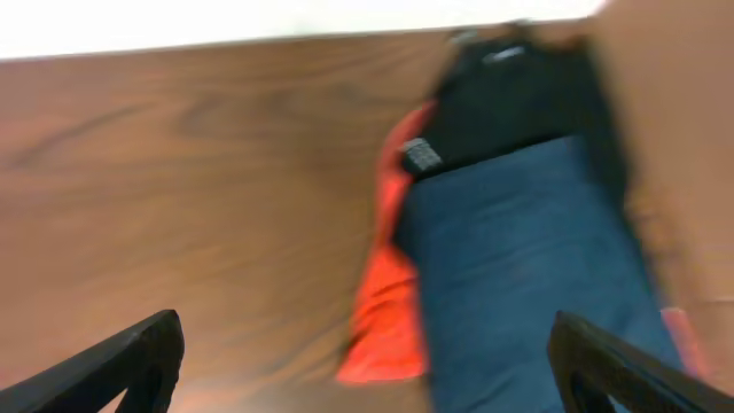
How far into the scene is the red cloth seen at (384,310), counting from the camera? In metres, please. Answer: The red cloth seen at (384,310) sits about 0.355 metres away.
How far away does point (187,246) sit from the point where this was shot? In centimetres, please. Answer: It's roughly 33.6 centimetres from the lens.
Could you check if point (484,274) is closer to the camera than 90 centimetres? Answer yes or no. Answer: yes
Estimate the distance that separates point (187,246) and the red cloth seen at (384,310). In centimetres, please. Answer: It comes to 19.2 centimetres.
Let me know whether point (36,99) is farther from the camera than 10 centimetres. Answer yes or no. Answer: yes
